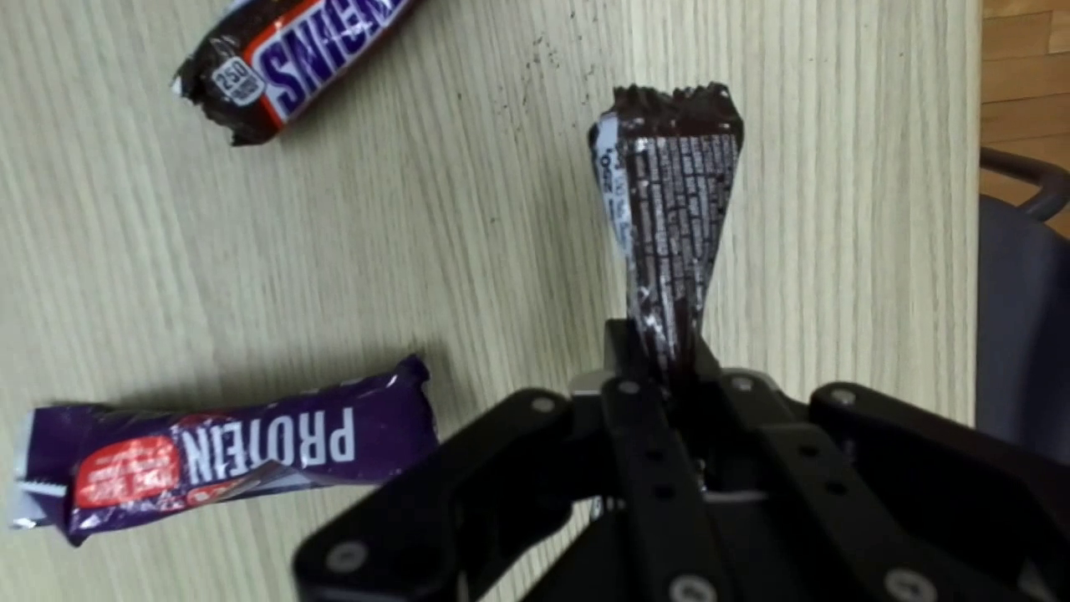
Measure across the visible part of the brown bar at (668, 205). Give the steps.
Real size ≈ 6.4 cm
Endpoints: (665, 93), (674, 377)
Size in the image = √((674 − 665)² + (377 − 93)²) = 284 px
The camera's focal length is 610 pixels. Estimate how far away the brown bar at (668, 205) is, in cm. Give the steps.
Depth = focal length × real size / size in the image = 610 × 6.4 / 284 = 13.7 cm
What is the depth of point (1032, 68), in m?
0.894
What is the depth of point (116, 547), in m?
0.236
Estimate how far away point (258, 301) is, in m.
0.218
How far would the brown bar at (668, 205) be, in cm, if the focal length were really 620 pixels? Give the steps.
Depth = focal length × real size / size in the image = 620 × 6.4 / 284 = 14.0 cm
